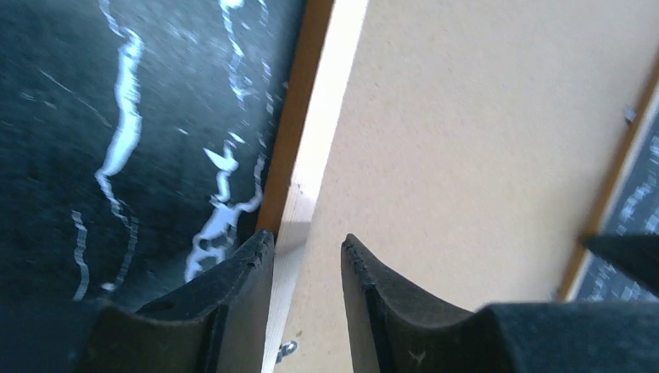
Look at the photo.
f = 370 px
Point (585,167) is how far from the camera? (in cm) 31.6
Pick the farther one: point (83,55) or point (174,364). point (83,55)
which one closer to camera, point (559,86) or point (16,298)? point (16,298)
